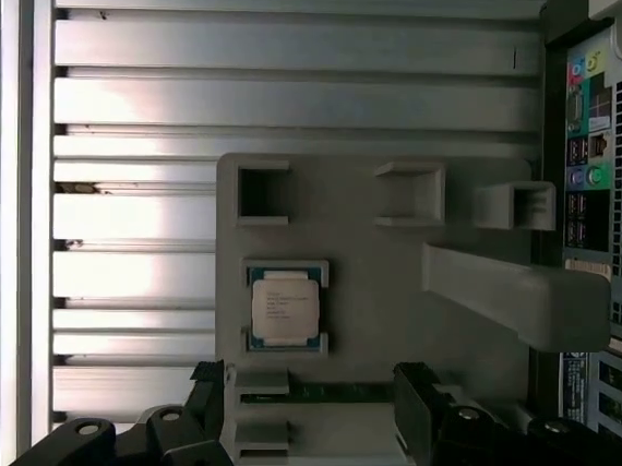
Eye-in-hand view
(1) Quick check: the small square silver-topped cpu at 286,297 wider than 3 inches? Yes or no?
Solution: No.
